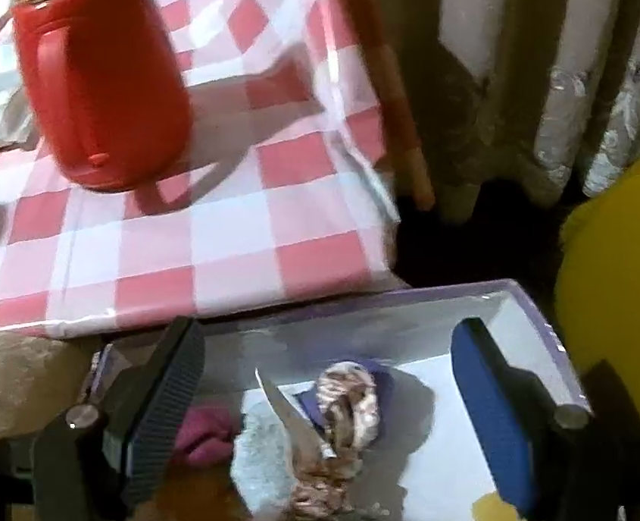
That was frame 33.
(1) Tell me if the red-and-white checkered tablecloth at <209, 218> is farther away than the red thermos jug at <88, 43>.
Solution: yep
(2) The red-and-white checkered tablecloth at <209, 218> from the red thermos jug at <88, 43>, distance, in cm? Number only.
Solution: 14.9
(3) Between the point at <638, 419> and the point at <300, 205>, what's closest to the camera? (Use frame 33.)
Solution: point at <300, 205>
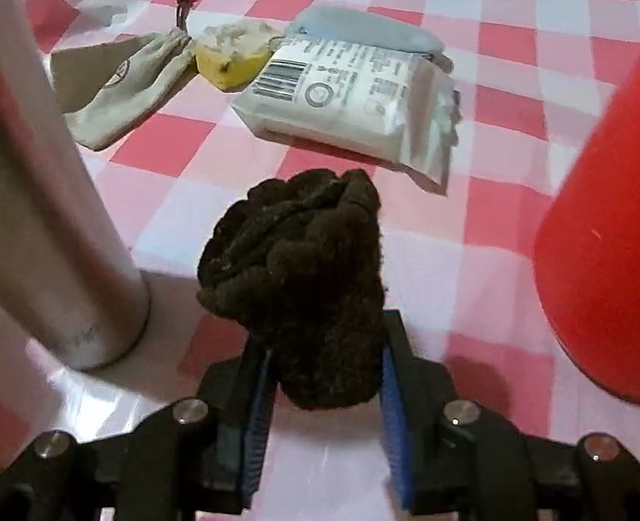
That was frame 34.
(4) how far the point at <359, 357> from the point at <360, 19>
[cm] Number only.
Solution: 31.4
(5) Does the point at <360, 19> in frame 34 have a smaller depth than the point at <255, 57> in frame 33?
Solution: yep
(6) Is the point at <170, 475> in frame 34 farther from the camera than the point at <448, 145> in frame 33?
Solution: nope
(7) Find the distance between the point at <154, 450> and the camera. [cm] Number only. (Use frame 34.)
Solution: 7.0
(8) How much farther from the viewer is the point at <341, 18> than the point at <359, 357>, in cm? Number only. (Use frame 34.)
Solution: 22.8
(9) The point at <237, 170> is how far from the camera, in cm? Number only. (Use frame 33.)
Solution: 35.4
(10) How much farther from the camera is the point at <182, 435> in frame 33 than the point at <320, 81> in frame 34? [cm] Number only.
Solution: 5.8
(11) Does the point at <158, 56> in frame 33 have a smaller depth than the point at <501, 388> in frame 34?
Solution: nope
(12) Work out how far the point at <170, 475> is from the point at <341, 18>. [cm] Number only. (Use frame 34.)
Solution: 34.8
